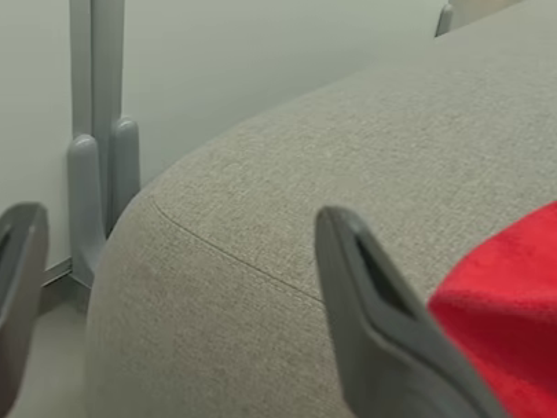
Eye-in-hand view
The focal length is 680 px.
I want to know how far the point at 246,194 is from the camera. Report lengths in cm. Approximately 44.1 cm.
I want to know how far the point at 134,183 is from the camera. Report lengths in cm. Approximately 80.1 cm.
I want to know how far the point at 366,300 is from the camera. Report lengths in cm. Approximately 9.0 cm.
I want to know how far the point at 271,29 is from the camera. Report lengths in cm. Approximately 95.2 cm.
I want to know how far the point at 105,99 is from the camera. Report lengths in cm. Approximately 72.4 cm.
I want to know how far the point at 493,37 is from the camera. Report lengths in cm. Approximately 74.8 cm.
